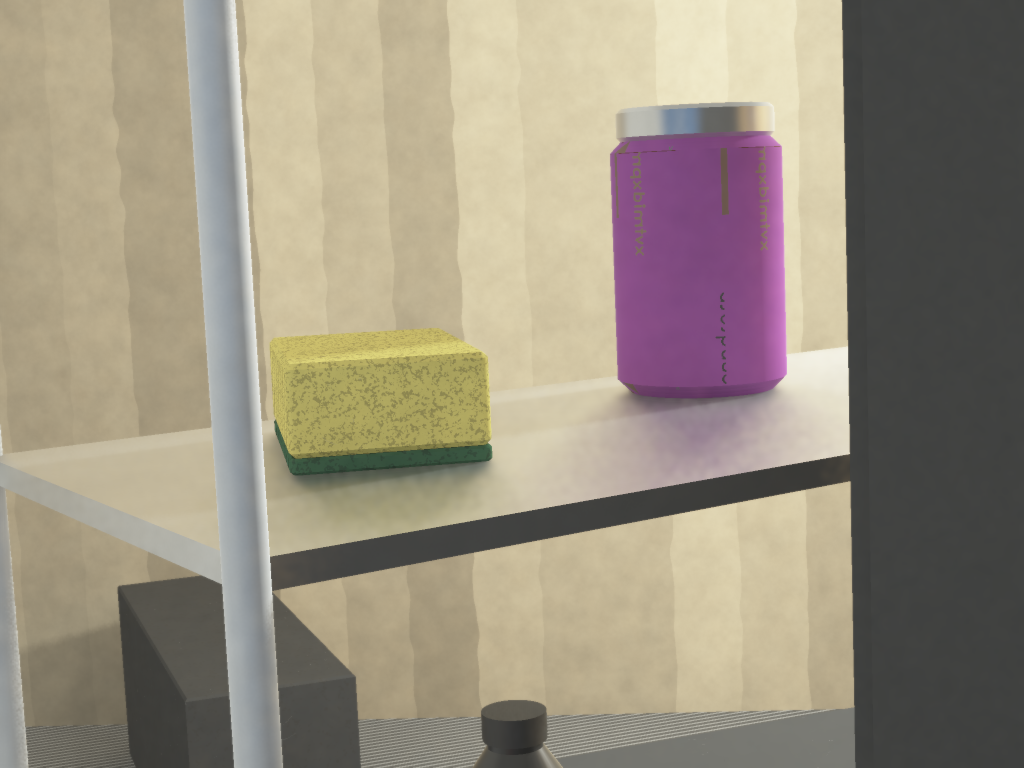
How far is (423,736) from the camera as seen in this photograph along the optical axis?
135.60 inches

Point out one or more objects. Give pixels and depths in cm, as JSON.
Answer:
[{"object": "sponge", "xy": [379, 400], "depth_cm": 58.8}]

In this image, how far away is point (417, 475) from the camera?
57.6 cm

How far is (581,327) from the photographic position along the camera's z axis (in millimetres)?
3435

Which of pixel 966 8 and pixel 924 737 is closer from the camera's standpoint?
pixel 966 8

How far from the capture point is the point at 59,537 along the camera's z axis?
3.563 m

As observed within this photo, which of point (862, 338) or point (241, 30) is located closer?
point (862, 338)

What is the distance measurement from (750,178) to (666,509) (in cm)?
23.8

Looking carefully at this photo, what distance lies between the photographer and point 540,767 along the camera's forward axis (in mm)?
739

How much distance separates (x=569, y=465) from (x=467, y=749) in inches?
112.76

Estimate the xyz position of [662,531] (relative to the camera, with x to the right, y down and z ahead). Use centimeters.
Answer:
(31.9, 31.2, 347.9)

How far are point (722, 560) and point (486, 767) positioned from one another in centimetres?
278.3

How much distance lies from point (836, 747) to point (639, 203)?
0.563m

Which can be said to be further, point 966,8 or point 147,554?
point 147,554

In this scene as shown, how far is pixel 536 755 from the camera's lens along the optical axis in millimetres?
741

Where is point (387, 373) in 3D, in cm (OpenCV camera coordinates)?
(-4.4, -0.4, 58.7)

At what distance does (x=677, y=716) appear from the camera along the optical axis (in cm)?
350.1

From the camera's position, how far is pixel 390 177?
3.420 m
